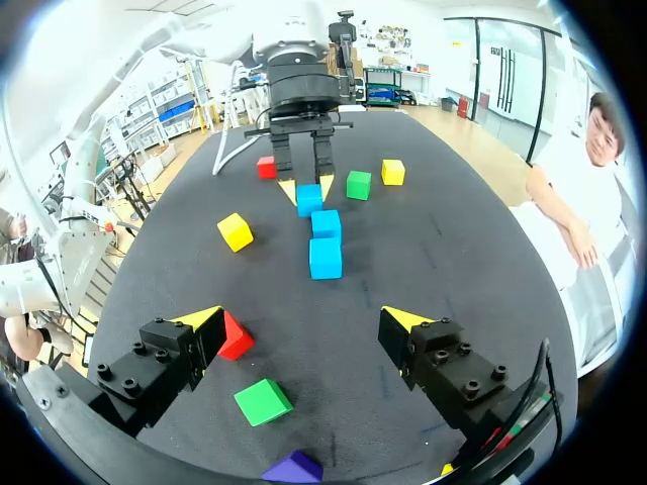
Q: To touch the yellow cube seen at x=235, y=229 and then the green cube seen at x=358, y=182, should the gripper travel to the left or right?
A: right
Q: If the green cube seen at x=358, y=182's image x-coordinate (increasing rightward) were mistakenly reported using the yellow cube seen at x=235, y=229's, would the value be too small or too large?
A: too small
